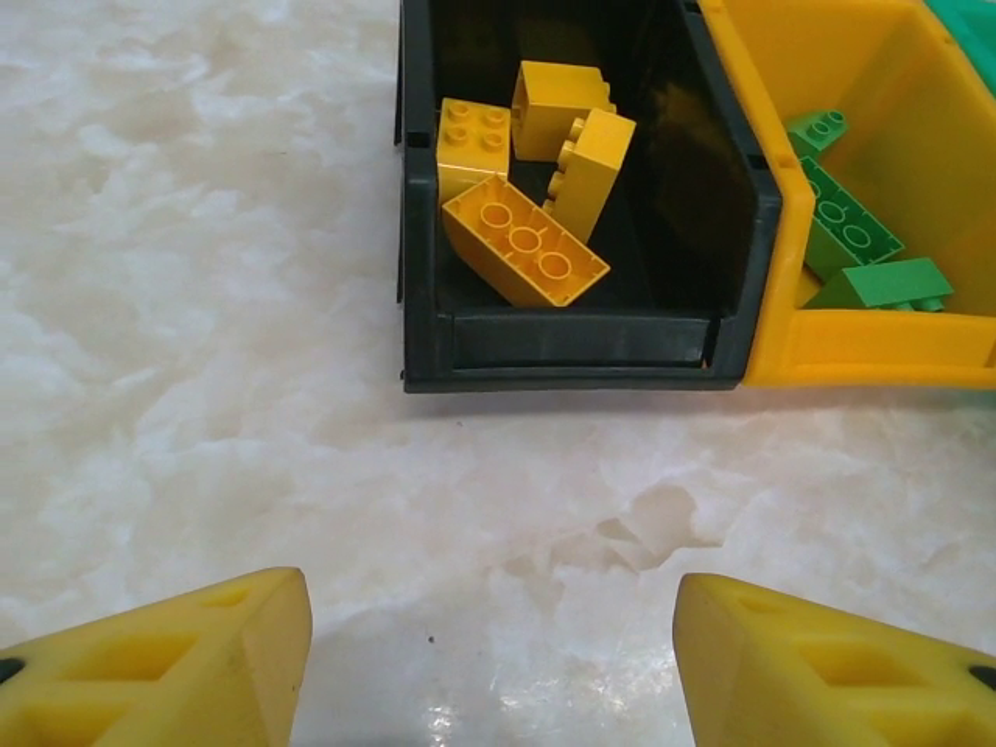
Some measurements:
Operator: Which is nearer to the fingers' tips: the green lego located at [911, 284] or the yellow brick located at [596, 147]? Format: JSON
Robot: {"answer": "yellow brick"}
Operator: How far forward, along the gripper's axis, is the yellow lego located at [514, 245] from the tips of the jaws, in mm? Format: JSON
Robot: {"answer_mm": 169}
Operator: Are you pointing at the yellow lego located at [514, 245] closely enough that the miss is under 30 mm? Format: JSON
Robot: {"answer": true}
